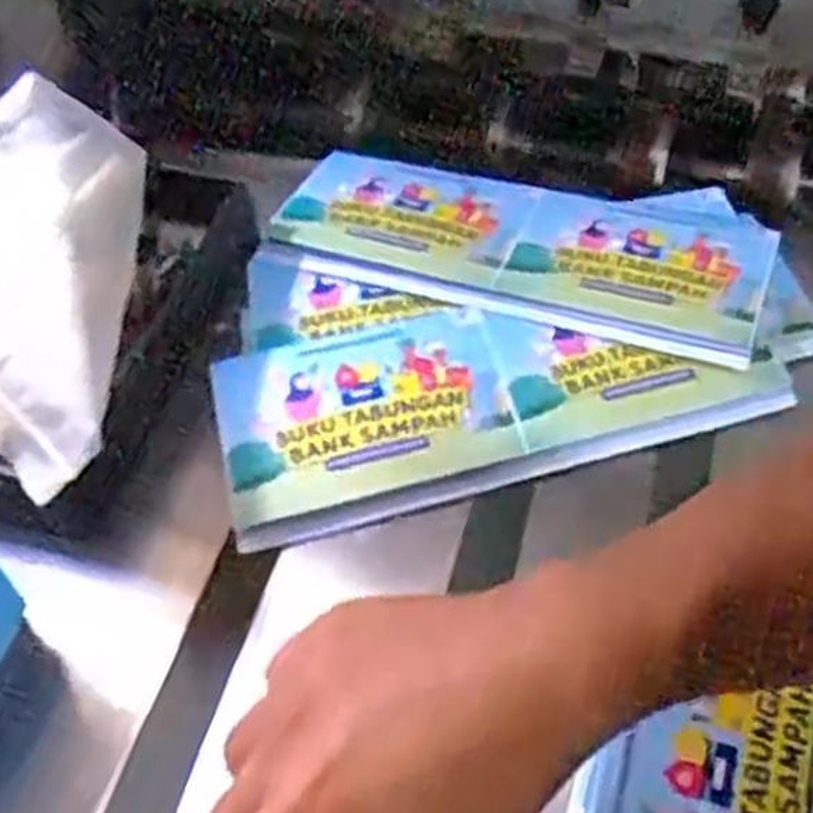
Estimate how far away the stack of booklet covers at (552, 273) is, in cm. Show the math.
Edge pixels: (295, 188), (764, 300)
Physical span ≈ 29.9 cm
Span in pixels = √((764 − 295)² + (300 − 188)²) = 482 px
Focal length ≈ 1060 px
Depth = focal length × physical span ÷ span in pixels = 1060 × 29.9 ÷ 482 = 65.8 cm
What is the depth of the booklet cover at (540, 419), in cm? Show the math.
Edge pixels: (227, 486), (787, 371)
Physical span ≈ 31.6 cm
Span in pixels = √((787 − 227)² + (486 − 371)²) = 572 px
Depth = focal length × physical span ÷ span in pixels = 1060 × 31.6 ÷ 572 = 58.6 cm
